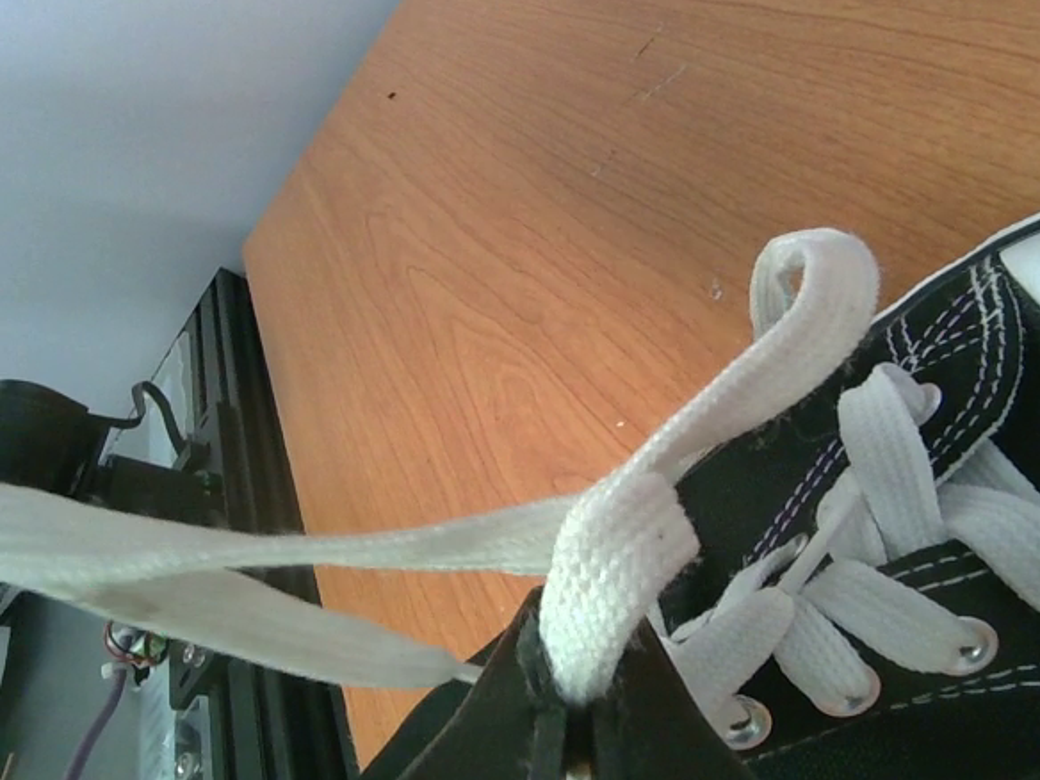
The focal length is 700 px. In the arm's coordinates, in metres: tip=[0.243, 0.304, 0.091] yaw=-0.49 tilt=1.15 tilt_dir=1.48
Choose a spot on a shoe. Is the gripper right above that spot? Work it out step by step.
Shoe: pixel (873, 544)
Spot straight below the gripper: (835, 684)
Offset right in the image ≈ 0.030 m
Offset up in the image ≈ 0.012 m
Image right, in the arm's axes = (cos(yaw), sin(yaw)) = (cos(-0.49), sin(-0.49)) = (0.882, -0.471)
Image up, in the arm's axes = (-sin(yaw), cos(yaw)) = (0.471, 0.882)
Move = offset right × image right + offset up × image up = 0.030 × (0.882, -0.471) + 0.012 × (0.471, 0.882) = (0.032, -0.004) m
Goal = tip + move = (0.243, 0.304) + (0.032, -0.004) = (0.275, 0.300) m
Length of the move = √(0.032² + (-0.004)²) = 0.032 m
Lined up (within 0.02 m)? 0.032 ≥ 0.02, so no
